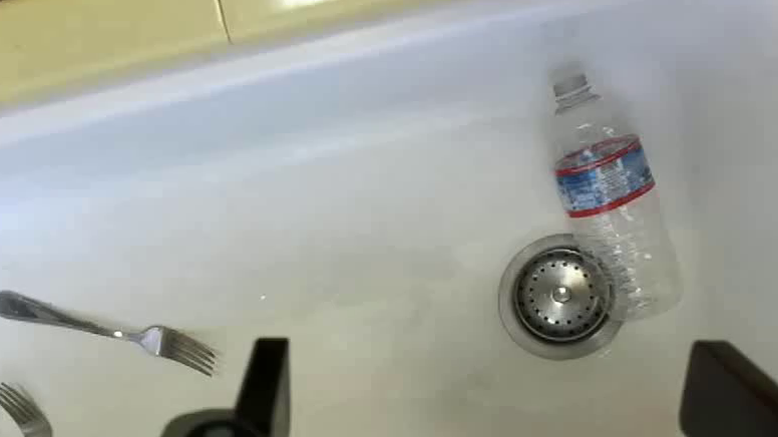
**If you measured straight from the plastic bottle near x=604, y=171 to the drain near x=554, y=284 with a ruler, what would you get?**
~11.6 cm

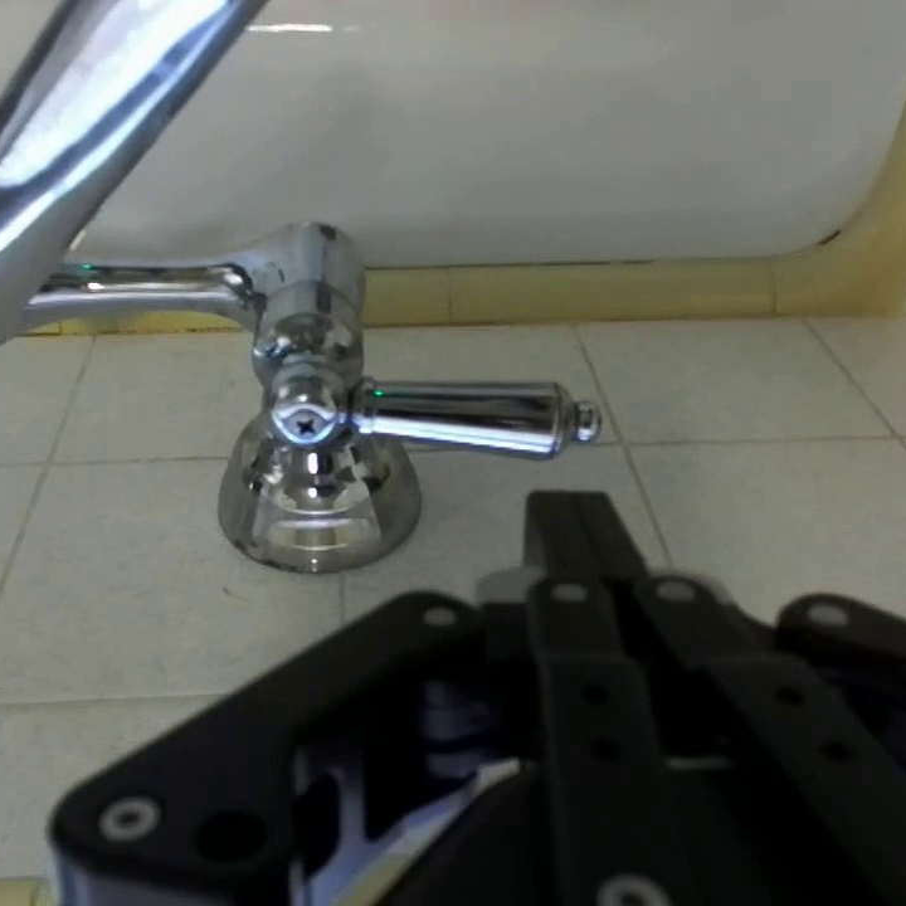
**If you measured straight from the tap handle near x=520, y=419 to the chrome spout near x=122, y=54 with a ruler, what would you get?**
~11.5 cm

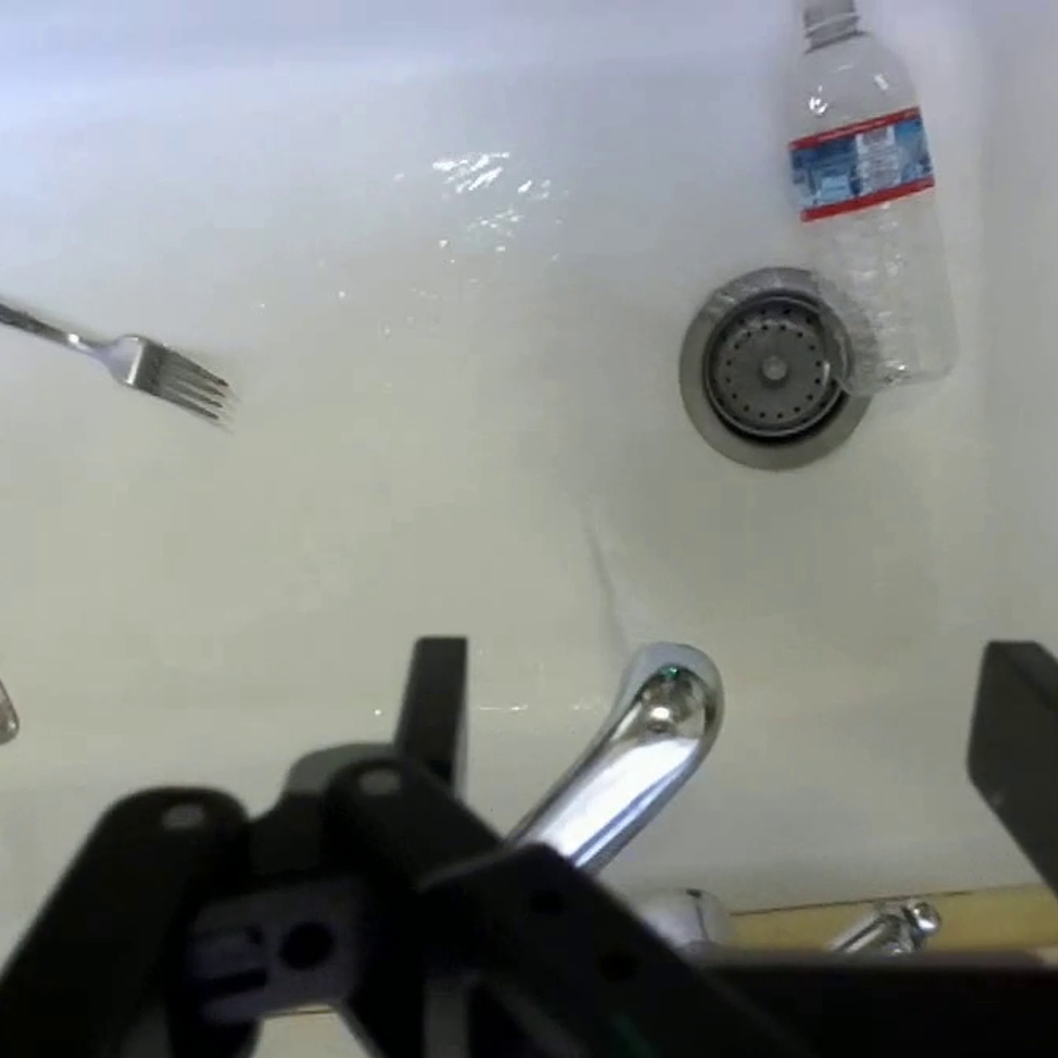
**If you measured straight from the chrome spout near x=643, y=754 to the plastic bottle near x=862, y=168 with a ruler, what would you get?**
~39.5 cm

